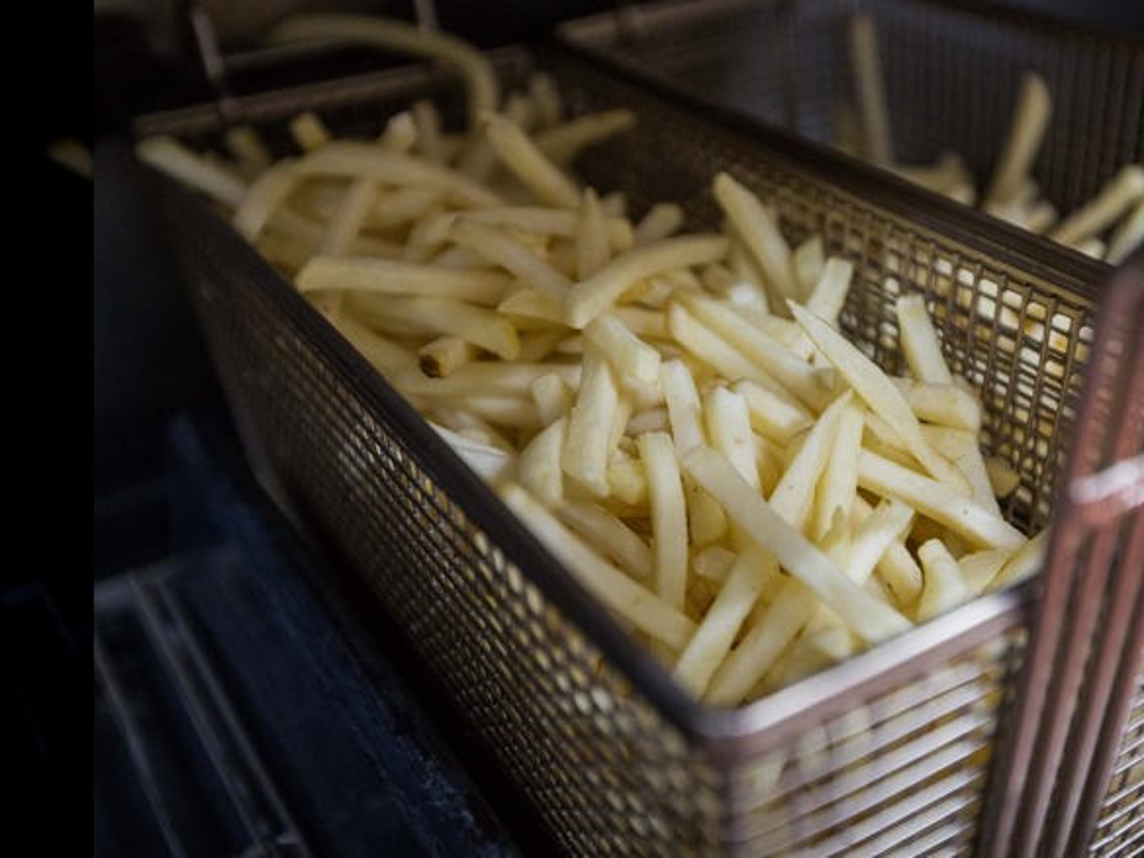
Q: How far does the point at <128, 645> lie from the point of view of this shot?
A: 56.4 centimeters
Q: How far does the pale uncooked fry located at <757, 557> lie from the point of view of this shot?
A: 40.3 centimeters
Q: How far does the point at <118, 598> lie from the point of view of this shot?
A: 58.4 centimeters
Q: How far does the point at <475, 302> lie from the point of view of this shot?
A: 53.4 centimeters
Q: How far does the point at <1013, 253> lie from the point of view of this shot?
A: 49.6 centimeters
